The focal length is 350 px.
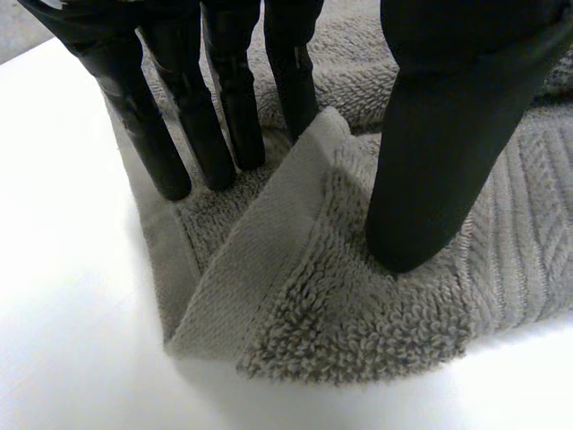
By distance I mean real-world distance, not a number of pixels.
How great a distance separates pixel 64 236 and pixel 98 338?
0.319 feet

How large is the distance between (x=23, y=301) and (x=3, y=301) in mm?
16

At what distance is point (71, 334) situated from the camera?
235 mm

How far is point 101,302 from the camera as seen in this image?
0.804 ft

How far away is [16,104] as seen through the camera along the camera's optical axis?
1.354ft

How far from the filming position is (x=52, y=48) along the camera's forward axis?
1.601ft

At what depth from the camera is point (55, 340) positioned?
0.23 metres

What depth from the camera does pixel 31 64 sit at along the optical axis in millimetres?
471

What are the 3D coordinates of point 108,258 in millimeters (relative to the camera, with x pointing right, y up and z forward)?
(-135, -31, 263)

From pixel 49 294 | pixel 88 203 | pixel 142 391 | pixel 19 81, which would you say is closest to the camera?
pixel 142 391

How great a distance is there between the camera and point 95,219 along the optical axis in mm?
286

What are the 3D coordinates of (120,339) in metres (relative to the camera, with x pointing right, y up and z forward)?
(-0.110, -0.080, 0.230)

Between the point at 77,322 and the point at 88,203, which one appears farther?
the point at 88,203

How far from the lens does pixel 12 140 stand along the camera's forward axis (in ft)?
1.21

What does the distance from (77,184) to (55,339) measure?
0.14 meters

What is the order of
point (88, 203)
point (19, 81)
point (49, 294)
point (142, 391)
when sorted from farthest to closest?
point (19, 81) → point (88, 203) → point (49, 294) → point (142, 391)

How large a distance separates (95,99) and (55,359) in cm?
28.8

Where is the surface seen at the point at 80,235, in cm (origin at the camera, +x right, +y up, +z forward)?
(-16.6, -1.4, 27.9)

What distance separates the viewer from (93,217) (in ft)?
0.94

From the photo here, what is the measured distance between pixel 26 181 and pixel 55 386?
0.20 meters

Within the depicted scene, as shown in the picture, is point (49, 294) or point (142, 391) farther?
point (49, 294)

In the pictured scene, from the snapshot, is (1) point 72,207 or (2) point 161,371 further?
(1) point 72,207

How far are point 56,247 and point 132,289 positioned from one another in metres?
0.08
